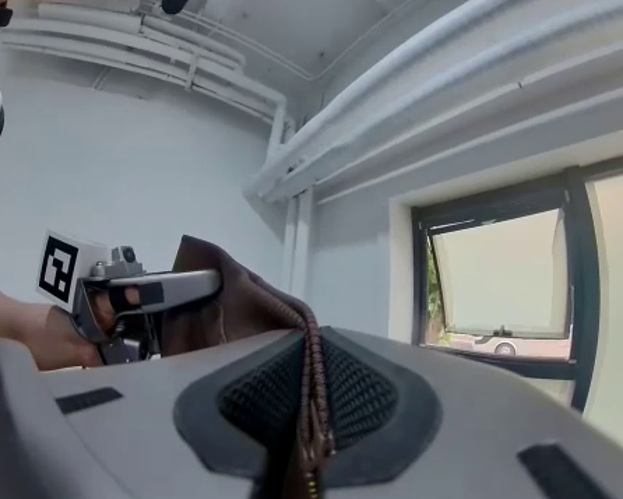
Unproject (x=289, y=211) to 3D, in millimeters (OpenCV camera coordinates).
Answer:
(-178, -307, 1700)

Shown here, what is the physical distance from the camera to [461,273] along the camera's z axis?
1253 millimetres

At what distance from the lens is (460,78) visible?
521mm

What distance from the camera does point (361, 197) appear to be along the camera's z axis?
4.557 ft

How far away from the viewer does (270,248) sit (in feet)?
6.292

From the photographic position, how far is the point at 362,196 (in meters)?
1.384

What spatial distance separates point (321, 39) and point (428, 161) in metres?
1.569

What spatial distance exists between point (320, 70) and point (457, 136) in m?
1.626

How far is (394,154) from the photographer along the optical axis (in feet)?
3.737

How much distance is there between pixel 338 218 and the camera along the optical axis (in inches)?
61.43

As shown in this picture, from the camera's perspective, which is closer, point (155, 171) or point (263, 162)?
point (155, 171)

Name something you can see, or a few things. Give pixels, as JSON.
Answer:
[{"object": "zip", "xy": [312, 407]}]

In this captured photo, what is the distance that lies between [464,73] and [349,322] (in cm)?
140.2

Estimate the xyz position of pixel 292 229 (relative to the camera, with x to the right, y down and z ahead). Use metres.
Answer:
(-0.149, -0.153, 1.658)

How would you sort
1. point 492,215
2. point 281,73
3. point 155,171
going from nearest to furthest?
point 492,215, point 155,171, point 281,73

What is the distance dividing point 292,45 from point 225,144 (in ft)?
3.801

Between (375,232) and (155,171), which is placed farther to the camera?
(155,171)

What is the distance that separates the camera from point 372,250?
1260 mm
